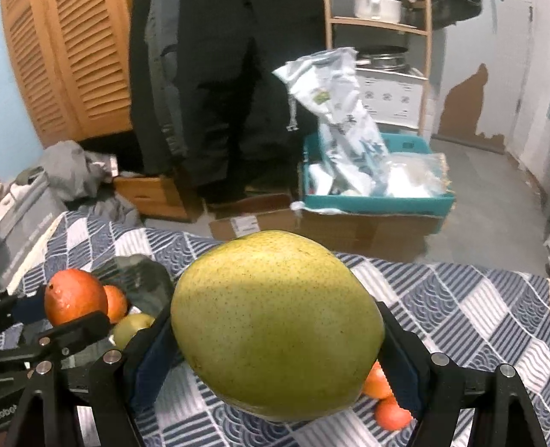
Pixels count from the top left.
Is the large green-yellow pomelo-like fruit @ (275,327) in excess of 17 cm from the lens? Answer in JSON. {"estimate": false}
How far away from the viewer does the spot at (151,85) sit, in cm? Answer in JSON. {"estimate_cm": 54.6}
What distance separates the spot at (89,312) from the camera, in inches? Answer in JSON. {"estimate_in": 4.9}
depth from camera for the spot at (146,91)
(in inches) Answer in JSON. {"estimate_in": 22.1}
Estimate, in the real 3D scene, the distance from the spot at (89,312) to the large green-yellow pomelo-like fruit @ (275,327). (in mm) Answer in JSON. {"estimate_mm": 124}
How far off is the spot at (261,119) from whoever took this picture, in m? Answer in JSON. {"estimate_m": 0.635}
